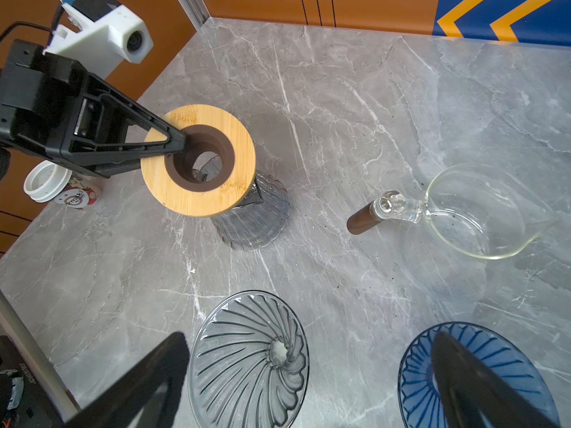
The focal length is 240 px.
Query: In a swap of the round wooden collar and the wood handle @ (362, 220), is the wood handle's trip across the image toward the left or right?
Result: Left
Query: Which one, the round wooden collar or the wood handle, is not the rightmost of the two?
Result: The round wooden collar
